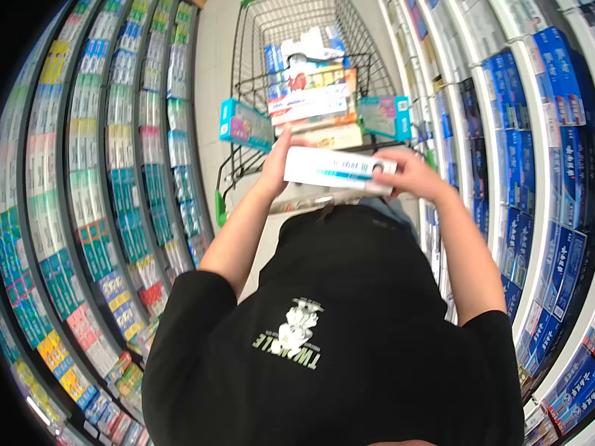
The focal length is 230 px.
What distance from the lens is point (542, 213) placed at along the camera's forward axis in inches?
11.23

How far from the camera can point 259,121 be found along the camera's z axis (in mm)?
638

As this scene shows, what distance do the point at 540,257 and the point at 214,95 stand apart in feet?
6.532

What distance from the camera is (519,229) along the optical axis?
41.3 centimetres

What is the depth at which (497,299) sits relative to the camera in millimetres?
247

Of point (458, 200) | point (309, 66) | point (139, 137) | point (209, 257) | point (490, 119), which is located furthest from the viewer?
point (139, 137)

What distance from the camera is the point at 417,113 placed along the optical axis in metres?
1.002

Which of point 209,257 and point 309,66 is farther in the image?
point 309,66

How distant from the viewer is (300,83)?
0.811 meters

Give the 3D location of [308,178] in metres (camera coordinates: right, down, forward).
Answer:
(0.017, -0.076, 0.380)

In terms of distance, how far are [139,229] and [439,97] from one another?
1.635 m

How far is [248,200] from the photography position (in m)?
0.397

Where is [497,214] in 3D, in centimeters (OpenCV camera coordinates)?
(61.1, -3.3, 50.5)

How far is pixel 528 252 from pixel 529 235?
0.158ft

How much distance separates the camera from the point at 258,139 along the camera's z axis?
645 mm

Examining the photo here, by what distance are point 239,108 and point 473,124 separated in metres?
0.784

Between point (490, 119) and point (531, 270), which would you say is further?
point (490, 119)

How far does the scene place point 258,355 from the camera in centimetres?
18.3

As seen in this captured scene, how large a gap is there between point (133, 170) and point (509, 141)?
5.254 ft

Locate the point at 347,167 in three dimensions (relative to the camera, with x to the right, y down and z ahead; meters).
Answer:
(0.080, -0.092, 0.361)

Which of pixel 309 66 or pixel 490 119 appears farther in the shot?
pixel 309 66

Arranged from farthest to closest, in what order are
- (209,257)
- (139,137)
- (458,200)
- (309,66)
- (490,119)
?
(139,137)
(309,66)
(490,119)
(209,257)
(458,200)

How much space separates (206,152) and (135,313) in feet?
3.959
